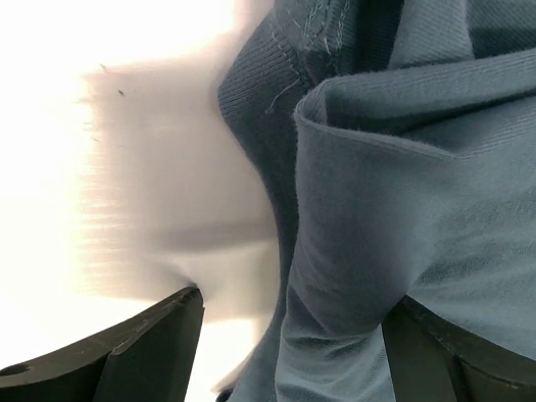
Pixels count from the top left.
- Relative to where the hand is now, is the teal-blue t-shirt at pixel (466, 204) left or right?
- right
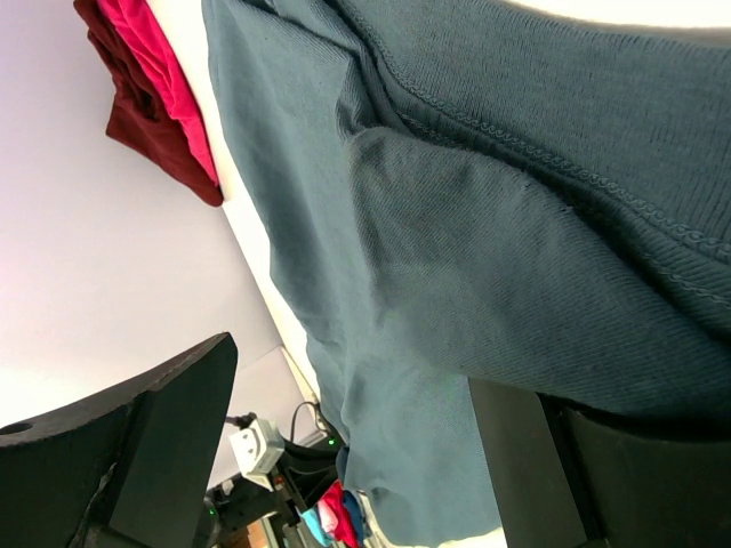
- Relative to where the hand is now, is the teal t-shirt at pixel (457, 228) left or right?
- right
